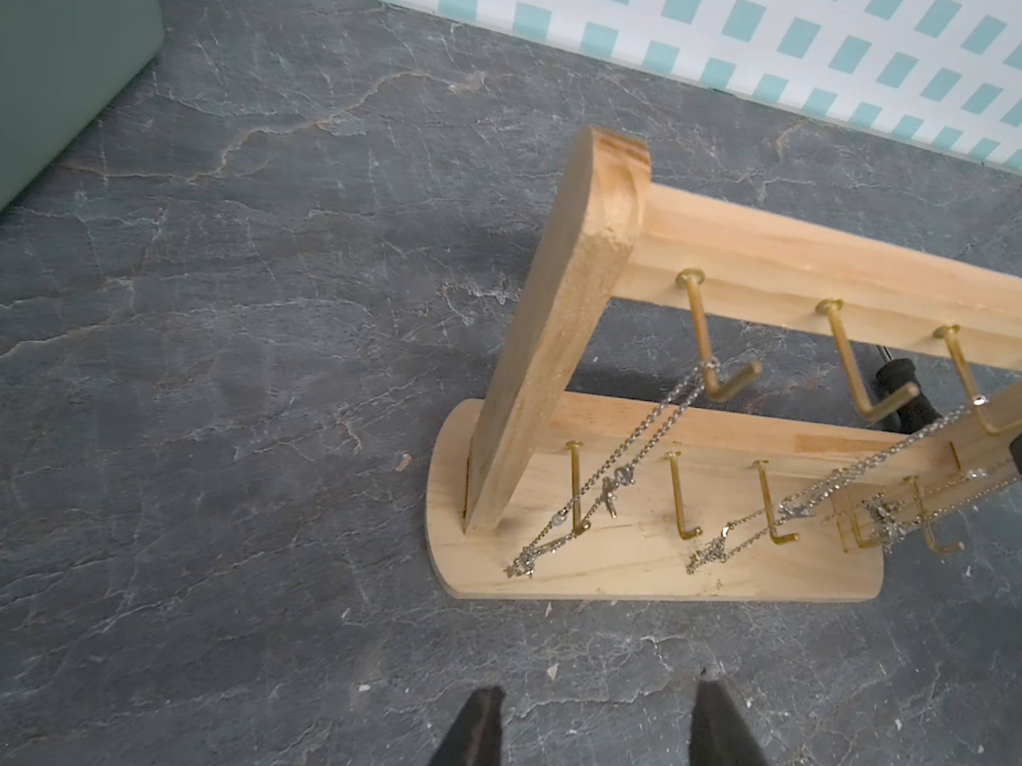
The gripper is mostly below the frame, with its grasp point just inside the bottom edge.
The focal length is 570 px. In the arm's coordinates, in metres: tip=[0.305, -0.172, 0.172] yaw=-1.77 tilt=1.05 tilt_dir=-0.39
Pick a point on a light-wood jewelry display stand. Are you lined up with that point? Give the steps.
Light-wood jewelry display stand: pixel (628, 234)
Where the gripper would land if it went straight down: (464, 756)
Offset right in the picture ≈ -0.001 m
Offset up in the picture ≈ 0.081 m
Picture right, in the arm's axes = (cos(yaw), sin(yaw)) = (cos(-1.77), sin(-1.77)) = (-0.198, -0.980)
Picture up, in the arm's axes = (-sin(yaw), cos(yaw)) = (0.980, -0.198)
Move = offset right × picture right + offset up × picture up = -0.001 × (-0.198, -0.980) + 0.081 × (0.980, -0.198) = (0.080, -0.015) m
New position = tip + move = (0.305, -0.172) + (0.080, -0.015) = (0.385, -0.187) m
Distance to move = √(0.080² + (-0.015)²) = 0.081 m
Lined up (within 0.02 m)? 0.081 ≥ 0.02, so no
